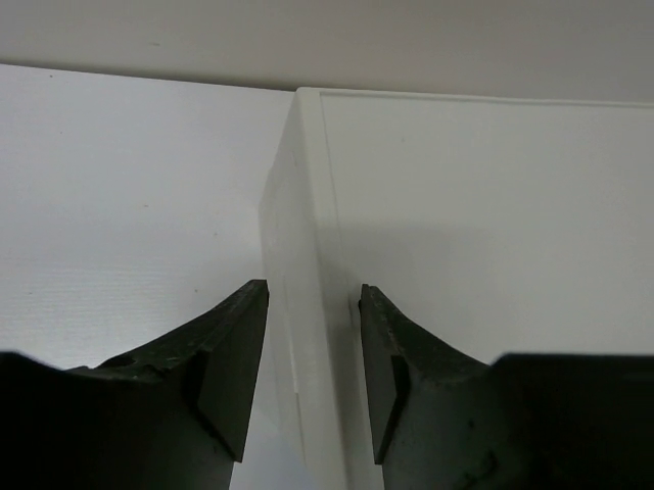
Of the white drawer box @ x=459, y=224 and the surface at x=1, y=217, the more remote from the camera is the surface at x=1, y=217.
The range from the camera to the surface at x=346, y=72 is 334 millimeters.
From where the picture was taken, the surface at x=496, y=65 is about 333 millimeters away.
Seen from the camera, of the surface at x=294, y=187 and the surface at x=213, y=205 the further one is the surface at x=213, y=205.
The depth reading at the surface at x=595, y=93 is 380 millimeters.
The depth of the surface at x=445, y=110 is 177 millimeters.
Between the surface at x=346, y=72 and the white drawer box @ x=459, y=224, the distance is 221 millimeters.
